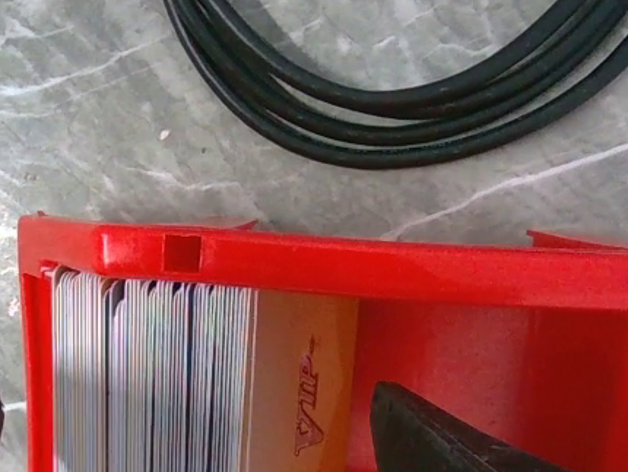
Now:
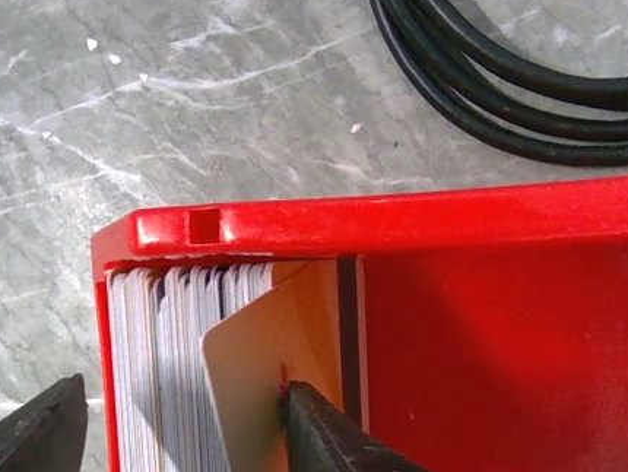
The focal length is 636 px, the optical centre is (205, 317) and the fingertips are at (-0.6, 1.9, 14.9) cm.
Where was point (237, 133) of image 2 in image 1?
[47, 141]
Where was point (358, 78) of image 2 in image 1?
[162, 84]
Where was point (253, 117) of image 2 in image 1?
[62, 125]
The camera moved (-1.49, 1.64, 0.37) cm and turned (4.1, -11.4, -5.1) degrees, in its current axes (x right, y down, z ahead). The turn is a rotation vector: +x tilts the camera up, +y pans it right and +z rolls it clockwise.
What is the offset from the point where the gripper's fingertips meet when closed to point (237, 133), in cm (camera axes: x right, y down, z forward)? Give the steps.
In image 1: (47, 141)
Lens distortion: small
Corrected for the turn = (47, 141) rotated by (-4.1, 11.4, 5.1) degrees = (192, 186)
Disparity in y = 186 - 133 = 53 px
Pixels from centre = 186 - 317 = -131 px
Depth = (focal length × move down - pixels from centre × move ahead) / disparity = (636 × 1.64 - (-131) × 0.37) / 53 = (1043.04 - (-48.47)) / 53 = 1091.51 / 53 = 20.6 cm
Right of the camera = (x - centre x) × depth / focal length = (237 - 205) × 20.6 / 636 = 1.0 cm
Down from the camera = (y - centre y) × depth / focal length = (133 - 317) × 20.6 / 636 = -6.0 cm
From the fingertips = (right, down, depth) - fingertips = (1.0, -6.0, 20.6) - (-0.6, 1.9, 14.9) = (1.6, -7.9, 5.7) cm
Between the fingers? no
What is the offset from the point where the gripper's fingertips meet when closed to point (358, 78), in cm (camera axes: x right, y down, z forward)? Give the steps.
In image 1: (162, 84)
Lens distortion: small
Corrected for the turn = (162, 84) rotated by (-4.1, 11.4, 5.1) degrees = (307, 135)
Disparity in y = 135 - 78 = 57 px
Pixels from centre = 135 - 317 = -182 px
Depth = (focal length × move down - pixels from centre × move ahead) / disparity = (636 × 1.64 - (-182) × 0.37) / 57 = (1043.04 - (-67.34)) / 57 = 1110.38 / 57 = 19.5 cm
Right of the camera = (x - centre x) × depth / focal length = (358 - 205) × 19.5 / 636 = 4.7 cm
Down from the camera = (y - centre y) × depth / focal length = (78 - 317) × 19.5 / 636 = -7.3 cm
From the fingertips = (right, down, depth) - fingertips = (4.7, -7.3, 19.5) - (-0.6, 1.9, 14.9) = (5.3, -9.2, 4.6) cm
Between the fingers? no
